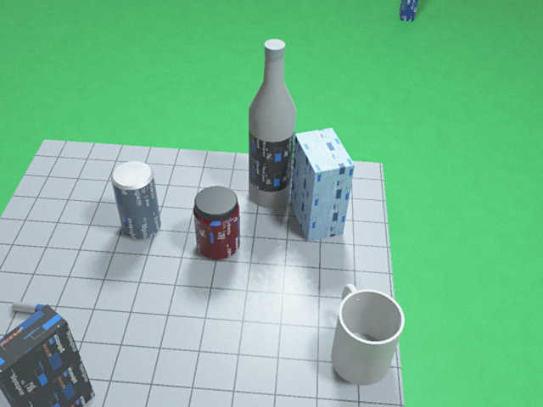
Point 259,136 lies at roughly 93.2 cm from the camera.
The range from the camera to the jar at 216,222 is 88.8 cm.
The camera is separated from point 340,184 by 90.9 cm.
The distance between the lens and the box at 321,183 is 89.4 cm.
